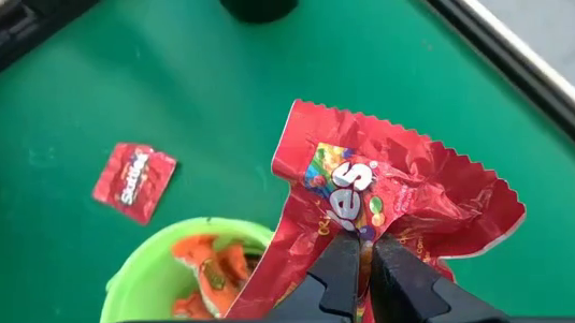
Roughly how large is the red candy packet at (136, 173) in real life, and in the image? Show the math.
Real span ≈ 7.8 cm
Opposite edges: (119, 209), (150, 147)
Span in the image = √((150 − 119)² + (209 − 147)²) = 69 px
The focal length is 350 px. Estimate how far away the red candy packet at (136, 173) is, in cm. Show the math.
Depth = focal length × real span ÷ span in the image = 350 × 7.8 ÷ 69 = 39.6 cm
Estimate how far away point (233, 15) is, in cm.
43.0
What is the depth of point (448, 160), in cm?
11.1
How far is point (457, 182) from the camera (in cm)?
11.1
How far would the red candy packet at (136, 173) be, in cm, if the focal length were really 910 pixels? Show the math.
Depth = focal length × real span ÷ span in the image = 910 × 7.8 ÷ 69 = 102.9 cm
